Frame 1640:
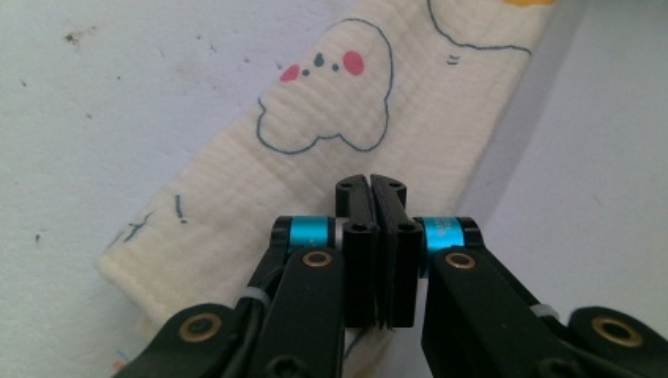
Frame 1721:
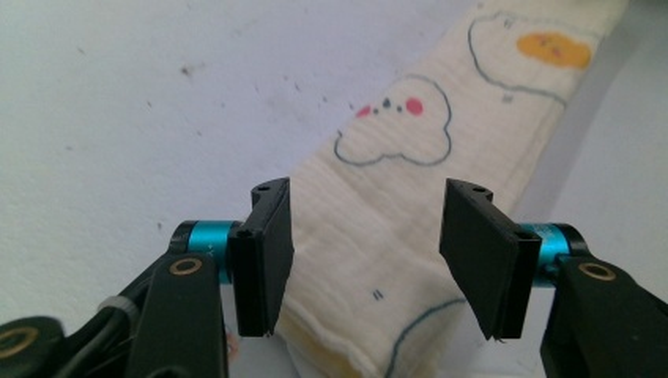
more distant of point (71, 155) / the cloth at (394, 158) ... point (71, 155)
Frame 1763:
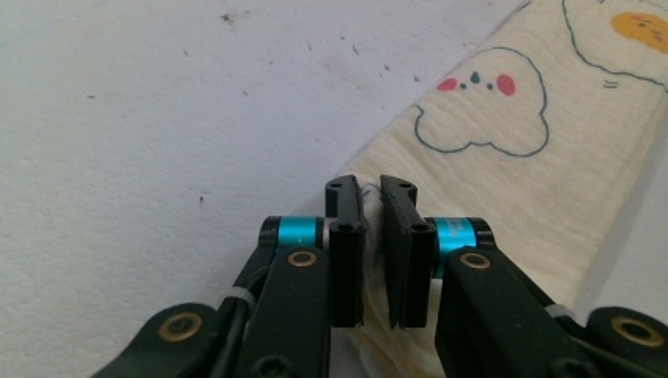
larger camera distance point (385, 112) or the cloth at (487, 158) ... point (385, 112)
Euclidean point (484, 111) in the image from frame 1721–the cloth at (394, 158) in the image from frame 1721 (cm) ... 6
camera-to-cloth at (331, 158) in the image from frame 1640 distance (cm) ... 11
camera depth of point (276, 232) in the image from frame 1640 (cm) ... 8
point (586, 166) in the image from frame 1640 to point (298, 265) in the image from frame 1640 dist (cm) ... 13
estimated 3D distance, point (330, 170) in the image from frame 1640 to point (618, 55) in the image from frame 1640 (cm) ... 16
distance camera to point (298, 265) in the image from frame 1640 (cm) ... 7
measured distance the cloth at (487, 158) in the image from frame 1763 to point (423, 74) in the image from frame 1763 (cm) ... 5
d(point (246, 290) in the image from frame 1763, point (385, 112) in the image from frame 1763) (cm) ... 10
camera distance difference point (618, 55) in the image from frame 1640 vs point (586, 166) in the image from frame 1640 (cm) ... 3
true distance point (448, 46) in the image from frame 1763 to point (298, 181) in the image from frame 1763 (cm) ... 11
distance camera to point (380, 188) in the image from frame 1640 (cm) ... 10
